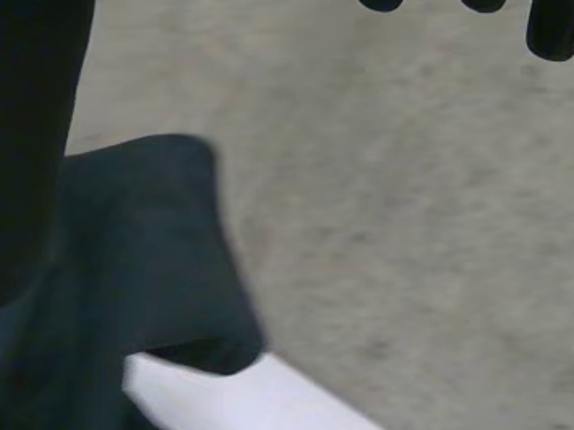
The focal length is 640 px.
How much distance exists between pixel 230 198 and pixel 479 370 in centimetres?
33.2

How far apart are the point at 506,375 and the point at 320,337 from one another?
20.4cm

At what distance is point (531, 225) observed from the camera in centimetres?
61.5

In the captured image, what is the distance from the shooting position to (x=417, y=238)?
65.8cm

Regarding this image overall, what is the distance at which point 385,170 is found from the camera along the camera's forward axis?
666 millimetres

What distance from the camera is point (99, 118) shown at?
78.9cm

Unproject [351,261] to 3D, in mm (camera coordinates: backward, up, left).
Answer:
(-686, -50, -71)

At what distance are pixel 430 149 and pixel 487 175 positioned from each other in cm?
6.4

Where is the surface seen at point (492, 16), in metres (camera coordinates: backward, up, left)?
(-0.617, 0.197, -0.204)

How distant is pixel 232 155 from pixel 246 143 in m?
0.023

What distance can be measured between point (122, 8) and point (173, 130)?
0.508ft

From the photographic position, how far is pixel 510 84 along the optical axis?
0.615 m

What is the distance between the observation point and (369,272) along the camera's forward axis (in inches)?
26.75

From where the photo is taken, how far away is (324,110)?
2.252 ft

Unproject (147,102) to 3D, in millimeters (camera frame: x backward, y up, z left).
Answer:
(-763, 130, 159)

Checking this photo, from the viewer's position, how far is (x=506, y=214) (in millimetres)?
624

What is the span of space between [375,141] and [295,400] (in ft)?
0.928

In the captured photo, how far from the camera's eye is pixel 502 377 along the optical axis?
63.5 cm
